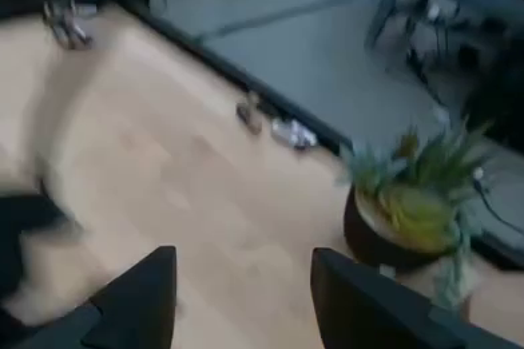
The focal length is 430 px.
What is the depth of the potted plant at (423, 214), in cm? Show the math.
Real size ≈ 10.7 cm
Endpoints: (346, 206), (472, 220)
Size in the image = √((472 - 346)² + (220 - 206)²) = 127 px
Distance = focal length × real size / size in the image = 430 × 10.7 / 127 = 36.2 cm
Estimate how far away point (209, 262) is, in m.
0.38
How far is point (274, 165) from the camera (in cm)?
49.1
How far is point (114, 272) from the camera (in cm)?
36.2
